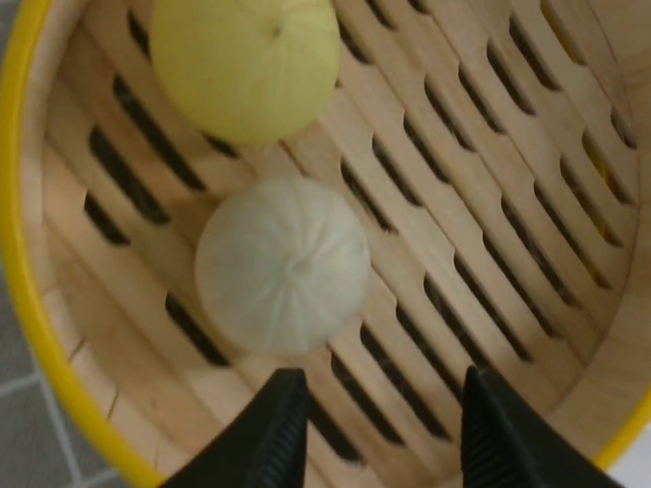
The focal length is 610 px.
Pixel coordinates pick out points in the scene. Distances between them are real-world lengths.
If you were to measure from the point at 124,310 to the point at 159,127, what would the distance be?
0.06 m

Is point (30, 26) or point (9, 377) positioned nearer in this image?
point (30, 26)

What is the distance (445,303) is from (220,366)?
0.08m

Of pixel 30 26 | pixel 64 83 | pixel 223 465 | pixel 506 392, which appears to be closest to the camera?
pixel 223 465

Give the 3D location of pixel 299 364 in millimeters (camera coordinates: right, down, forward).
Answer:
(-9, 41, 206)

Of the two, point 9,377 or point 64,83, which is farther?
point 9,377

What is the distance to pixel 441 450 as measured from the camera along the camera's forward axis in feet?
0.72

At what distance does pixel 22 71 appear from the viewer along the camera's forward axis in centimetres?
15.5

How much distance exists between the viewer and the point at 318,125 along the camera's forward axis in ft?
0.67

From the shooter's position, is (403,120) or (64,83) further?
(403,120)

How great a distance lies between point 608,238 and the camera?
231mm

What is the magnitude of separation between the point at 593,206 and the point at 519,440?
160 mm

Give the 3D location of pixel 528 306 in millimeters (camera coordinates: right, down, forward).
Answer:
(75, 23, 222)

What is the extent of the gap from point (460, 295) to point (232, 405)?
86 millimetres

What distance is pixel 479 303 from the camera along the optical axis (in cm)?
21.7

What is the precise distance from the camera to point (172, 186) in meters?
0.19

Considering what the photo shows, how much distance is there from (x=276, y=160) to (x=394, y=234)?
0.05 meters

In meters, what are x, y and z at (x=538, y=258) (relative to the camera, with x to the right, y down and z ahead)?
(0.079, 0.005, 0.224)

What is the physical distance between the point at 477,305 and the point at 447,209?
0.04 m

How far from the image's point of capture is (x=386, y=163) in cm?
21.1

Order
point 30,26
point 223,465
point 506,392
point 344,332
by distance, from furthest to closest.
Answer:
point 344,332, point 30,26, point 506,392, point 223,465

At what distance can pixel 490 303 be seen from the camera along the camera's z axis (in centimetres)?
22.0

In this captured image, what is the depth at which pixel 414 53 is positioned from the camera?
0.691 feet
